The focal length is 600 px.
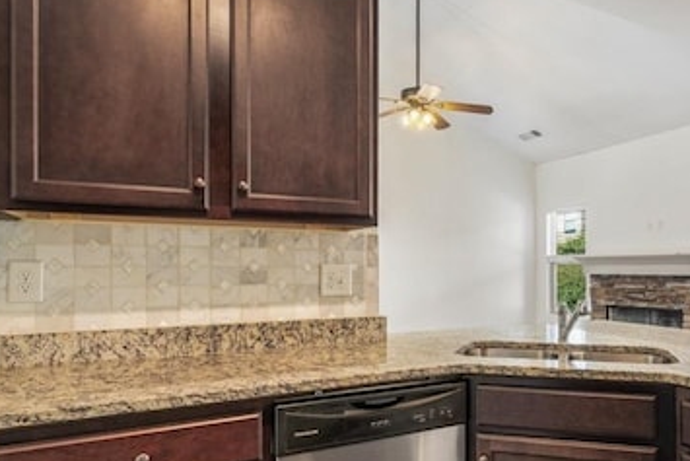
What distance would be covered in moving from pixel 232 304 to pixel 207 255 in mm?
194

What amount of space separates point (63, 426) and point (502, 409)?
118cm

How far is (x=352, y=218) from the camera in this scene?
2.16 metres

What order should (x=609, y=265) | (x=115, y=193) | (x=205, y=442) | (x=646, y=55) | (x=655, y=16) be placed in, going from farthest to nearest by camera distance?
(x=609, y=265) > (x=646, y=55) > (x=655, y=16) > (x=115, y=193) > (x=205, y=442)

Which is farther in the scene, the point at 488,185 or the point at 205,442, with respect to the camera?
the point at 488,185

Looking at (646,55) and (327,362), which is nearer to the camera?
(327,362)

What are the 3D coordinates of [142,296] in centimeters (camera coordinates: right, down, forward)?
(-66, 23, 212)

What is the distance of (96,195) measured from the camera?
1.82m

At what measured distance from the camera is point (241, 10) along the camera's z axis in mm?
2020

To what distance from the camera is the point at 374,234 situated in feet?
8.27

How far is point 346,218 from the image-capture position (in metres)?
2.15

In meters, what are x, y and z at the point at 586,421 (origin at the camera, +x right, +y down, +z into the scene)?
(0.73, 0.58, 1.70)

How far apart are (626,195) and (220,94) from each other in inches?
213

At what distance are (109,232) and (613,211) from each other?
18.5 ft

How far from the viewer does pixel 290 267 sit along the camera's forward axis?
2342mm

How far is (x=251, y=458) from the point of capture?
156 cm

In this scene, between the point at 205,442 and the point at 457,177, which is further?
the point at 457,177

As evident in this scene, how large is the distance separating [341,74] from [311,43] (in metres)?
0.14

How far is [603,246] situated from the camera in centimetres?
644

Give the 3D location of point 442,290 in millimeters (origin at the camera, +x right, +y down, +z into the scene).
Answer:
(1193, 736, 7100)

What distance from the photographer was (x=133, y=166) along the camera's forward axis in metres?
1.87

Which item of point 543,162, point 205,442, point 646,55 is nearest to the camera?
point 205,442

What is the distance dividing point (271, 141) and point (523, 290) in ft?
20.3
